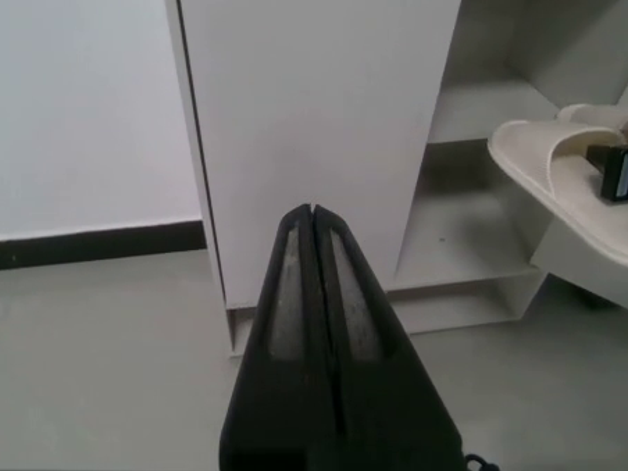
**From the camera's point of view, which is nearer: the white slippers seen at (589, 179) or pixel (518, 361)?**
the white slippers seen at (589, 179)

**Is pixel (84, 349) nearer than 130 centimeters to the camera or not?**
yes

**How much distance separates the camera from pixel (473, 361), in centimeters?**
68.5 centimeters

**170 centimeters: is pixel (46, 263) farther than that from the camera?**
no

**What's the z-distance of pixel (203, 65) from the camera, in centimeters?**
35.2 centimeters

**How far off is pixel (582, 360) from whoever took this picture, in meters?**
0.703 meters

